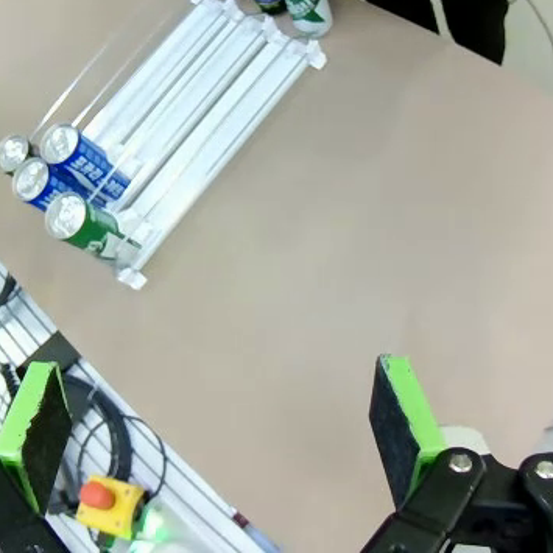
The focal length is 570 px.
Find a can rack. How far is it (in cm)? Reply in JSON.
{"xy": [193, 100], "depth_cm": 75.2}
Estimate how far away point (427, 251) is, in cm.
59.4
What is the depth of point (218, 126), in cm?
72.4
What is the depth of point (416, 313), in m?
0.576
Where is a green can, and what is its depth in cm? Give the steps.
Pixel: (72, 218)
Edges: (76, 245), (93, 207)
Size in pixels = sqrt((93 - 76)^2 + (245 - 207)^2) = 42 px
Actual size ≈ 4.6 cm
Distance = focal length * actual size / size in pixels = 570 * 4.6 / 42 = 62.4 cm
